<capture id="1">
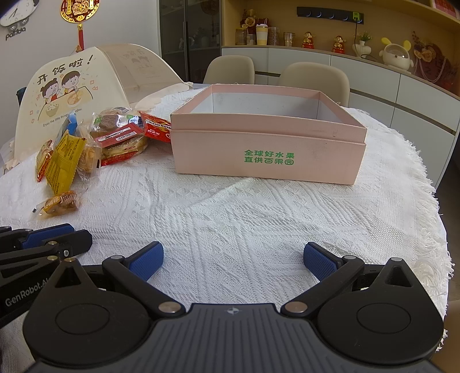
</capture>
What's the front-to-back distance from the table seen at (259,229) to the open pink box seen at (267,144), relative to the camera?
3.3 cm
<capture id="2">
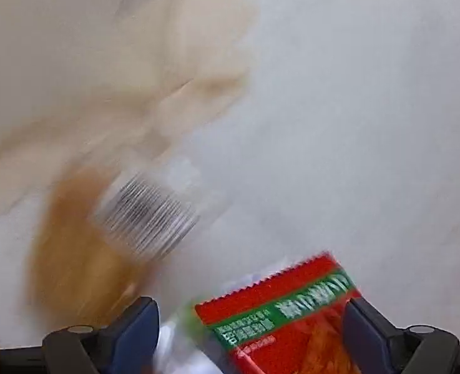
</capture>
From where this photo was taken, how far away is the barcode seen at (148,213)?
16.0 cm
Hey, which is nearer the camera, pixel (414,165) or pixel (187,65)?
pixel (414,165)
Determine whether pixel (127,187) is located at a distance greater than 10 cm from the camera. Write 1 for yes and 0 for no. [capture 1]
1
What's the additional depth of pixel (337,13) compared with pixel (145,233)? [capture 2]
7.2 cm
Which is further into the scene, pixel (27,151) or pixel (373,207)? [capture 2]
pixel (27,151)
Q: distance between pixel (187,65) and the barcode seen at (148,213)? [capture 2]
9.5 cm
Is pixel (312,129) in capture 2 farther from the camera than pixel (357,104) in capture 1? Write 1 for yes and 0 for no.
0
